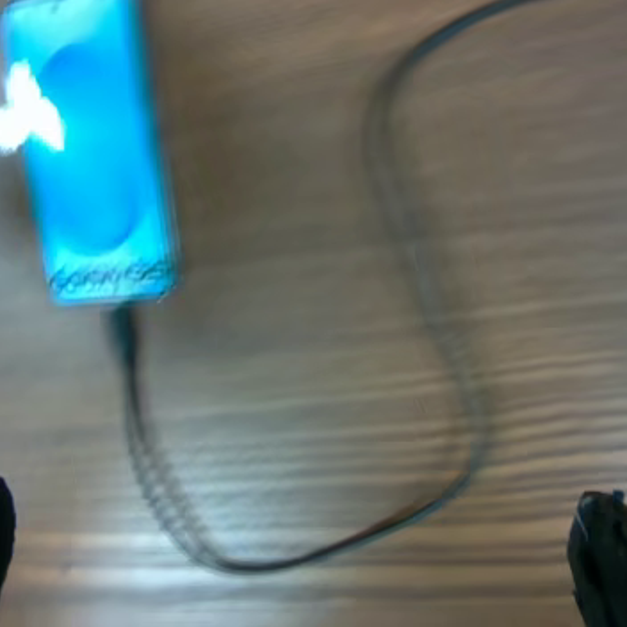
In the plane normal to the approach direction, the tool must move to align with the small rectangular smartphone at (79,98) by 10.2cm to the left and 4.7cm up.
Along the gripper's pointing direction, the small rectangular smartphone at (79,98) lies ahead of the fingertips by 21.4cm.
